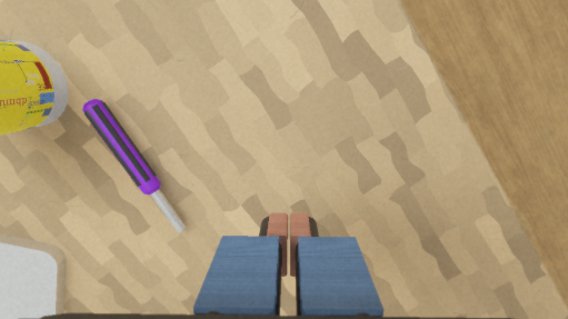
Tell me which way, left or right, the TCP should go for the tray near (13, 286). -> Left.
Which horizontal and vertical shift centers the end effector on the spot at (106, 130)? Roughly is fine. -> Left by 5 inches / up by 1 inch.
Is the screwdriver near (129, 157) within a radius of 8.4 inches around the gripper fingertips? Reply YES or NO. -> YES.
